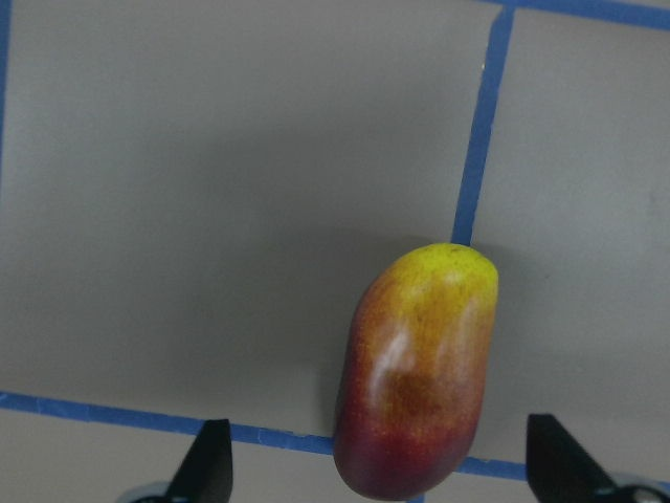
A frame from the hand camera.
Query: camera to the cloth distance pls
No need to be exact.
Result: Not in frame.
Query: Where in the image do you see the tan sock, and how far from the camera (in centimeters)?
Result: Not visible.
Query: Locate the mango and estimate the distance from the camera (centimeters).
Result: (x=419, y=366), 19 cm
